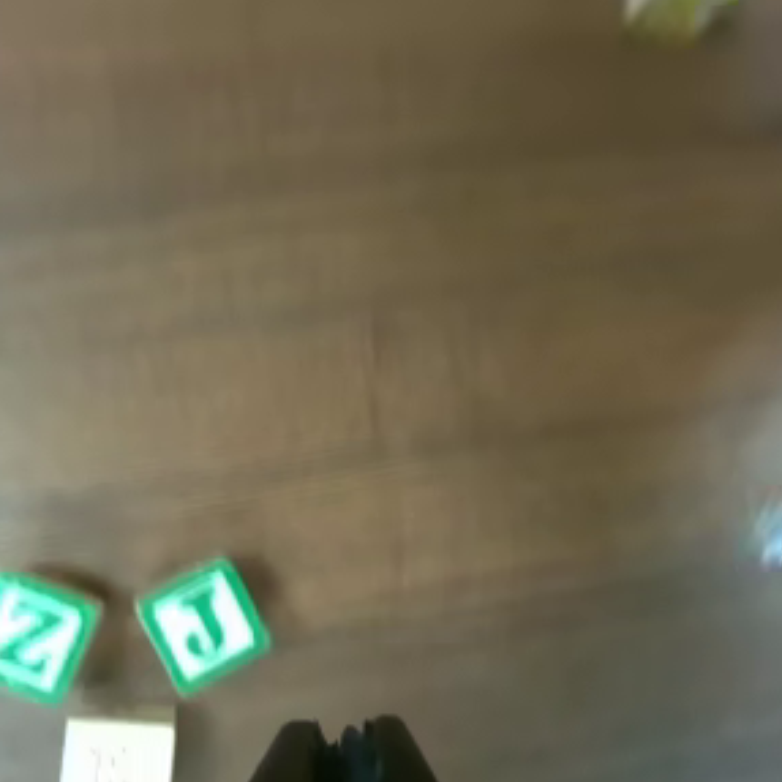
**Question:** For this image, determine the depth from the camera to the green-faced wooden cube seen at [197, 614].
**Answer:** 0.254 meters

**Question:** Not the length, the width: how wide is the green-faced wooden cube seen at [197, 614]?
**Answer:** 0.031 meters

